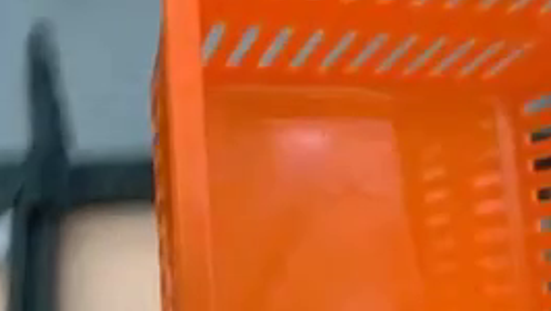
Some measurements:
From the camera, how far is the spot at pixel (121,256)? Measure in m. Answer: 0.299 meters
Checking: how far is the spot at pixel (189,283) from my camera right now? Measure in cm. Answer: 8.8 centimeters
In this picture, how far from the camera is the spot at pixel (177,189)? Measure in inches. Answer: 3.6 inches
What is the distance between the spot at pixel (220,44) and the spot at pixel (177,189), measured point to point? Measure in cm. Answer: 7.5 centimeters
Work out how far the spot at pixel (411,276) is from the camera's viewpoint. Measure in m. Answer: 0.184 meters
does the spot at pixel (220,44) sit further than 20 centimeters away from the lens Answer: Nope
